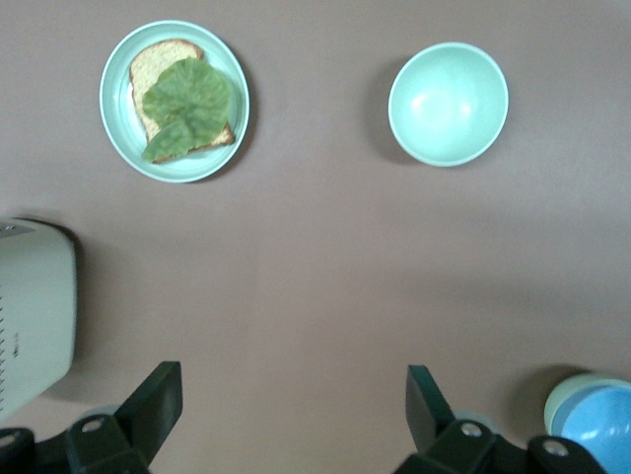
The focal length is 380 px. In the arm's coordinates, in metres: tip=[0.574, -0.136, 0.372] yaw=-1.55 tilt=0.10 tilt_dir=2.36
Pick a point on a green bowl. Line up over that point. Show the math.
Green bowl: pixel (448, 104)
Where the gripper would land: (331, 243)
Offset right in the image ~ 0.151 m
Offset up in the image ~ 0.179 m
Image right, in the arm's axes = (cos(yaw), sin(yaw)) = (cos(-1.55), sin(-1.55)) = (0.021, -1.000)
Image up, in the arm's axes = (-sin(yaw), cos(yaw)) = (1.000, 0.021)
Move = offset right * image right + offset up * image up = 0.151 * (0.021, -1.000) + 0.179 * (1.000, 0.021) = (0.182, -0.147) m
New position = tip + move = (0.574, -0.136) + (0.182, -0.147) = (0.756, -0.283) m
Distance to move = sqrt(0.182**2 + (-0.147)**2) = 0.234 m
Lined up to begin with (within 0.02 m)? 0.234 >= 0.02, so no
